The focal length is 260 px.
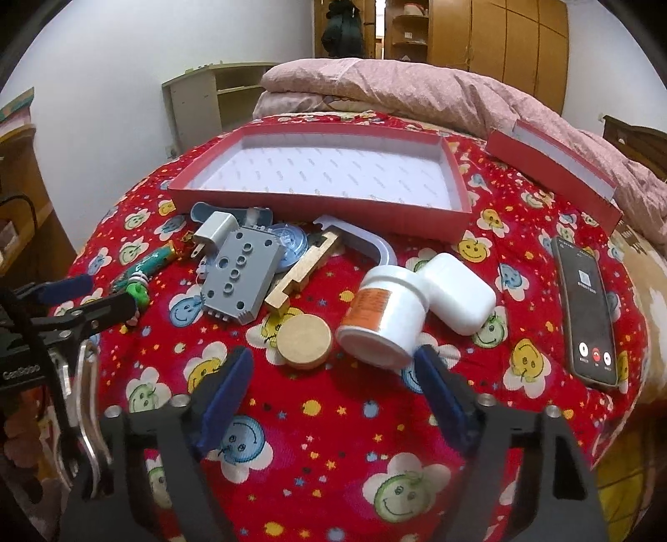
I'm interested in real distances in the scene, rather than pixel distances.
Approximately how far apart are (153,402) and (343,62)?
1034mm

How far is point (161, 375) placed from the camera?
0.420ft

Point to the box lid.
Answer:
(550, 166)

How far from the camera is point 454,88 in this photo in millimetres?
552

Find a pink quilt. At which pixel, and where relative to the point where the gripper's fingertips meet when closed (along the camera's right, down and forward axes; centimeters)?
[417, 99], offset (24.0, -56.3, 45.6)

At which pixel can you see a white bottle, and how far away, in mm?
(385,316), 112 mm

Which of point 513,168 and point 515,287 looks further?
point 513,168

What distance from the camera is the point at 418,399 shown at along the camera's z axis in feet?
0.406

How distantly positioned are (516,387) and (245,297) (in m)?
0.175

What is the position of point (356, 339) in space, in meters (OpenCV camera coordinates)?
(0.010, 0.027, 0.115)

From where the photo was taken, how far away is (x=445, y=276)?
0.495ft

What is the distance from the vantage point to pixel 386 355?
0.379 feet

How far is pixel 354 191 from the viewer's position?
0.236m

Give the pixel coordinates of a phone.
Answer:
[588,316]

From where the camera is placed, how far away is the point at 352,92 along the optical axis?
0.630m

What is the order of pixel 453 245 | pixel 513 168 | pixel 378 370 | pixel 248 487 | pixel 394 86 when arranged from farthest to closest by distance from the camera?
pixel 394 86 → pixel 513 168 → pixel 453 245 → pixel 378 370 → pixel 248 487

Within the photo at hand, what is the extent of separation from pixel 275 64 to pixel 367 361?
6.571 feet

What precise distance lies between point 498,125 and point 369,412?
780 mm

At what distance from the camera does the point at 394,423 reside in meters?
0.116

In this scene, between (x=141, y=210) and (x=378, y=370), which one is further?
(x=141, y=210)

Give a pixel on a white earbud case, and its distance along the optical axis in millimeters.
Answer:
[458, 294], 143 millimeters

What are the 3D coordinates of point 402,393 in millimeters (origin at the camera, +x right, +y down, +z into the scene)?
(37, 61, 127)

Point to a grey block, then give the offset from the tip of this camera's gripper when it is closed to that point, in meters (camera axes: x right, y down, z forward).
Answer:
(239, 279), offset (-0.061, -0.037, 0.026)
